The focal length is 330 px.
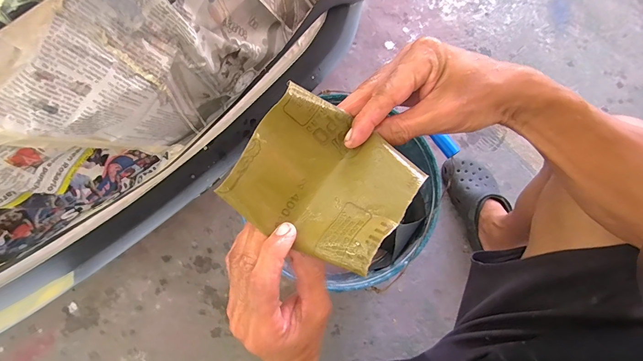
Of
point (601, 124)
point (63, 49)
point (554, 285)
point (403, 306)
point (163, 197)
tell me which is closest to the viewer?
point (63, 49)

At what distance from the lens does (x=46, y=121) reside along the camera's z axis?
262 millimetres

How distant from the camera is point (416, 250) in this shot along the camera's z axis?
1.556 ft

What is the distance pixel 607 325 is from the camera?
0.342m

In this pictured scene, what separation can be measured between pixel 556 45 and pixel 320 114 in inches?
39.70

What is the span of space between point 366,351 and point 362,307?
3.77 inches

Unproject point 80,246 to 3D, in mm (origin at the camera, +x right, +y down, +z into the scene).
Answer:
(-430, 119, 587)

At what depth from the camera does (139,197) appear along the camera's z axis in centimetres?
60.6

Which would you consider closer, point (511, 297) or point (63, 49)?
point (63, 49)

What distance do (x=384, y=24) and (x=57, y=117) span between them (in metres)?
0.890

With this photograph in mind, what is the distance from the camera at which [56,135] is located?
0.284 meters

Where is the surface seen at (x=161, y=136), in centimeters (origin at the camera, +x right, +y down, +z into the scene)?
(-20.4, -5.6, 41.9)

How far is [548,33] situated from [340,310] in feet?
3.160

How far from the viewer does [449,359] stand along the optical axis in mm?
421

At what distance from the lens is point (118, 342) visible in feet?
2.461

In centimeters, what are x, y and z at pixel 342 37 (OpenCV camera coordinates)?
(4.4, -30.6, 70.3)

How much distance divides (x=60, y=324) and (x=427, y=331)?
2.787ft

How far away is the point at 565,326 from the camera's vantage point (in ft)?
1.233

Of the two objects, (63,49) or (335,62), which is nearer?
(63,49)

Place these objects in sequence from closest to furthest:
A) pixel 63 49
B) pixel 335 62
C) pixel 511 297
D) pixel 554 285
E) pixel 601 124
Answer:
pixel 63 49
pixel 601 124
pixel 554 285
pixel 511 297
pixel 335 62

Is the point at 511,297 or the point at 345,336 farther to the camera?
the point at 345,336

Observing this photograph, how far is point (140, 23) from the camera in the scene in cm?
27.6

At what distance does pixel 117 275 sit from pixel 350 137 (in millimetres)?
776
